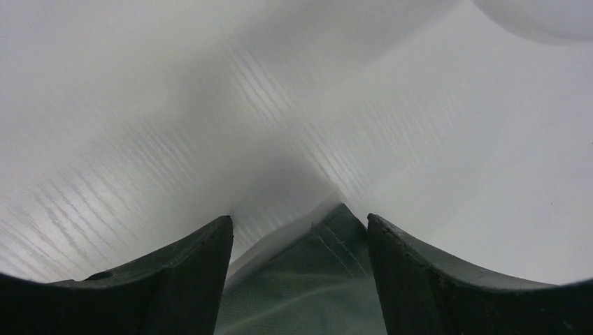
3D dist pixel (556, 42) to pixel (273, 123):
7.2 in.
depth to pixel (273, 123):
5.7 in.
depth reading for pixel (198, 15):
5.0 in.
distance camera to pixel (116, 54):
4.8 in.
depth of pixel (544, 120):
7.7 in.
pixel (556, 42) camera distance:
7.2 in.
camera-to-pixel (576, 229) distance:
9.0 in.
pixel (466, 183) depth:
7.4 in.
